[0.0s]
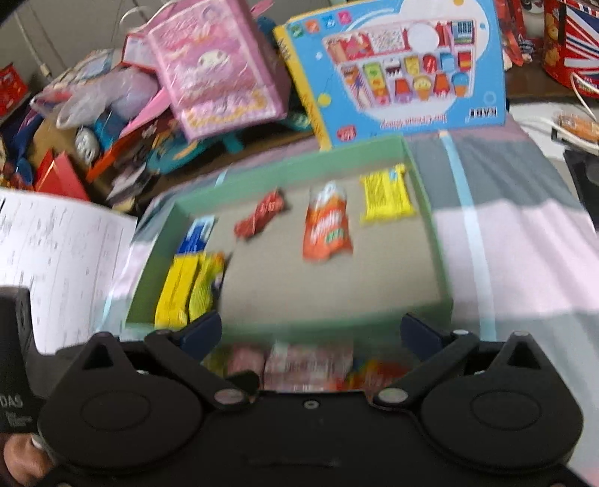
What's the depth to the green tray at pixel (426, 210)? 25.4 centimetres
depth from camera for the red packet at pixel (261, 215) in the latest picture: 37.6 centimetres
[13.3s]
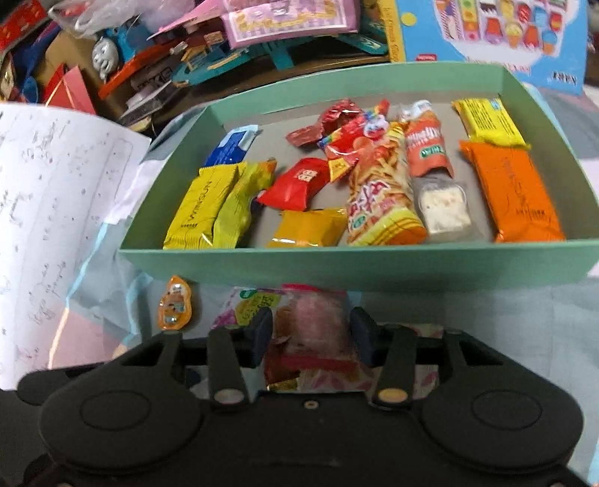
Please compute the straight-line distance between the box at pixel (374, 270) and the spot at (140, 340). 21.8 centimetres
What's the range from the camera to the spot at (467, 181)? 20.7 centimetres
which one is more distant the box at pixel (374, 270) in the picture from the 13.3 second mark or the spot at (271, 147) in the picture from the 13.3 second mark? the spot at (271, 147) in the picture from the 13.3 second mark
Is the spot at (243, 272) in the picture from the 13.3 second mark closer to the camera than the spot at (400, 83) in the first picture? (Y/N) Y
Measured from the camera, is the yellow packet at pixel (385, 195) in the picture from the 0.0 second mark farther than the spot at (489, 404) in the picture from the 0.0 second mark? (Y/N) Y
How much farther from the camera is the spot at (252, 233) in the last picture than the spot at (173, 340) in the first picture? 15.7 centimetres
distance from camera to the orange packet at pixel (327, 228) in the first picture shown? 32.6 centimetres
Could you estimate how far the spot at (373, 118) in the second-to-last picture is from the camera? 40.8 centimetres
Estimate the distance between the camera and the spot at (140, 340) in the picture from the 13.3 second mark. 21.6 centimetres
